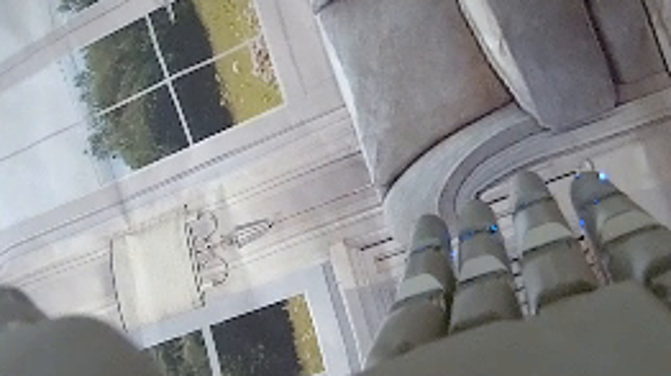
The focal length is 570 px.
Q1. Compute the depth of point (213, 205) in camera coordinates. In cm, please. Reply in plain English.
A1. From where the picture was taken, point (213, 205) is about 68.5 cm away.

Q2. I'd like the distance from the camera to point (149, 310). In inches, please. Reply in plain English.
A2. From the lens, point (149, 310) is about 27.7 in away.

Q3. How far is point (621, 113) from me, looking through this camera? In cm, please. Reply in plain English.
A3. From where the picture was taken, point (621, 113) is about 53.6 cm away.

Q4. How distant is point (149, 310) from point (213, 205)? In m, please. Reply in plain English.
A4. The Euclidean distance from point (213, 205) to point (149, 310) measures 0.140 m.

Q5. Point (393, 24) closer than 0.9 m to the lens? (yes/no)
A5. yes

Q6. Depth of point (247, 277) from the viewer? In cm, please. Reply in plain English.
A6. The camera is separated from point (247, 277) by 66.7 cm.

